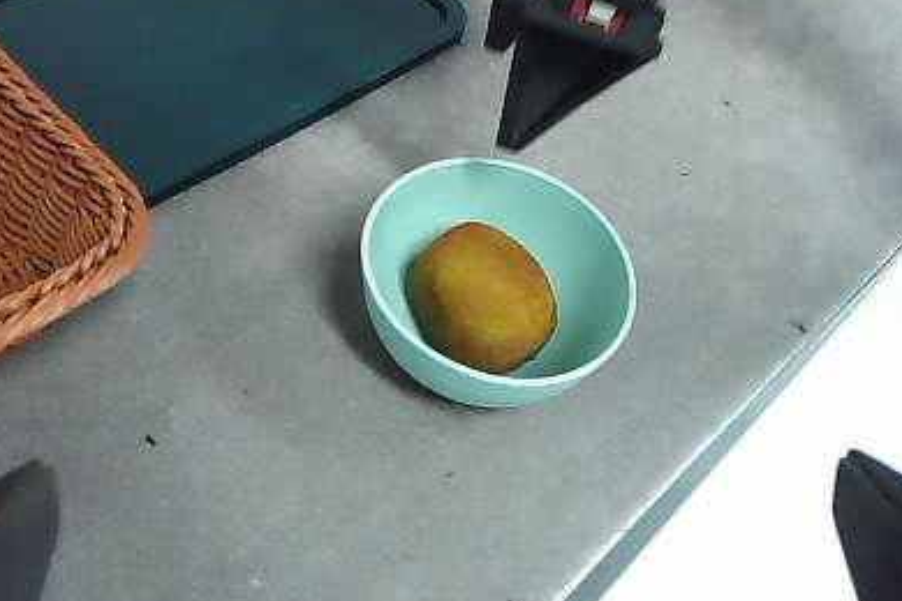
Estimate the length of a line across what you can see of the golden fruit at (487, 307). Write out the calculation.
Actual span ≈ 6.8 cm
Opposite edges: (426, 246), (536, 355)
Span in pixels = sqrt((536 - 426)^2 + (355 - 246)^2) = 155 px
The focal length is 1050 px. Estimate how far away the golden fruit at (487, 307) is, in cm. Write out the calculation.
Distance from the camera = focal length * actual span / span in pixels = 1050 * 6.8 / 155 = 46.1 cm
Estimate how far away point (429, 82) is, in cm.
58.7
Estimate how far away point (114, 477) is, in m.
0.41
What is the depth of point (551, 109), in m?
0.47
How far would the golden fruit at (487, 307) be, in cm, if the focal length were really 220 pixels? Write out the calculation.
Distance from the camera = focal length * actual span / span in pixels = 220 * 6.8 / 155 = 9.7 cm
